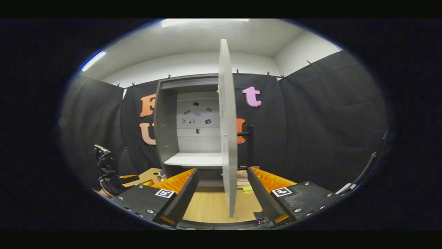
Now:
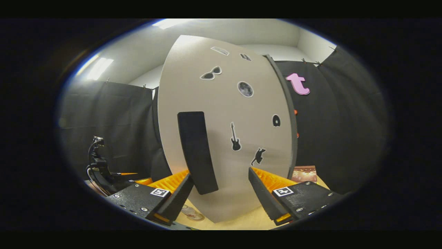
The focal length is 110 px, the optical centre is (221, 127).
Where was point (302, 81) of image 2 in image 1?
[257, 94]
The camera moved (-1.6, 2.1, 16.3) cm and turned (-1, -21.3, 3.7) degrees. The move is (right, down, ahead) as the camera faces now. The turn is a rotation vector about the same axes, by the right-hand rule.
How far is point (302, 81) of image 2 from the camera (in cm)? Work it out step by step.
In image 1: (257, 94)
Lens distortion: too large to triangulate
Estimated depth ≈ 63.2 cm
